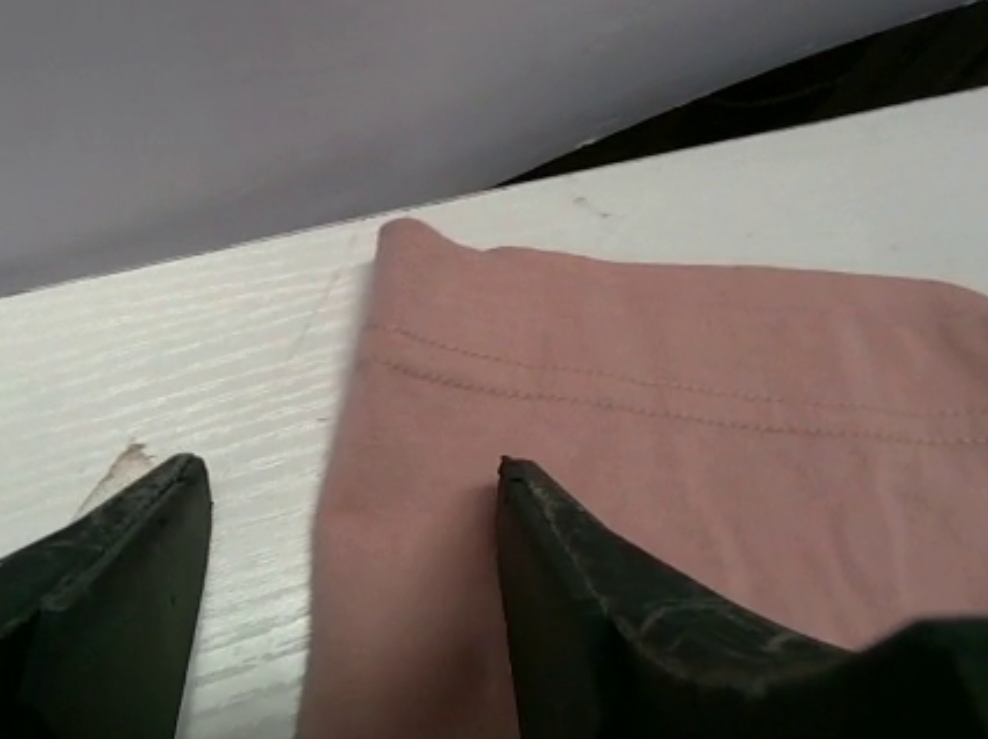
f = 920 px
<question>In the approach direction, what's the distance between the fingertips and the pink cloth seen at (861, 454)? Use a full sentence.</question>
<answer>Along the tool axis, the pink cloth sits beyond the tool tip by 1.6 centimeters.</answer>
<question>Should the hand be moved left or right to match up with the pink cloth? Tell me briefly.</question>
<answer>The pink cloth lies to the gripper's right.</answer>
